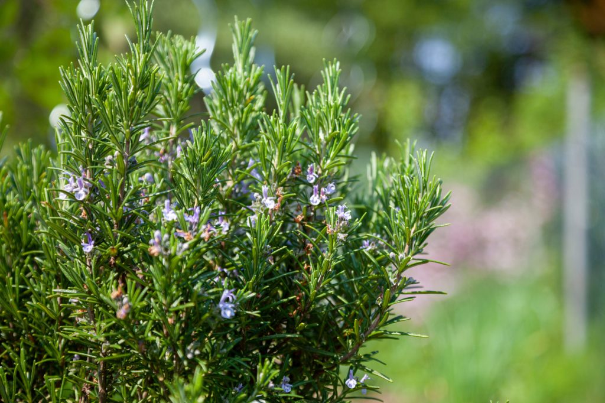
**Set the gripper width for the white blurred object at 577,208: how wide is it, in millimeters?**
The width of the white blurred object at 577,208 is 96 mm.

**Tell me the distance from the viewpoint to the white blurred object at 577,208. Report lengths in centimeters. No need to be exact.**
Seen from the camera, the white blurred object at 577,208 lies at a depth of 343 cm.

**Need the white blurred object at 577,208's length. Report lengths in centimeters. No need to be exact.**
Taking its longest dimension, the white blurred object at 577,208 measures about 125 cm.

